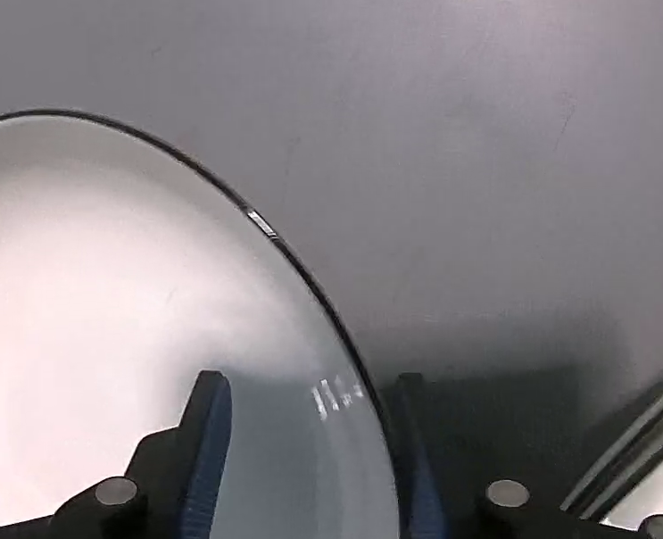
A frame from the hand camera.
Question: Could you estimate how far the surface at column 449, row 194 is from the camera, in centimeters?
Answer: 11.3

Question: Could you estimate how far the surface at column 465, row 241 is from the camera, in centimeters?
Answer: 11.3

Question: Could you estimate how far the surface at column 177, row 107 is from the camera, in centimeters?
Answer: 12.4

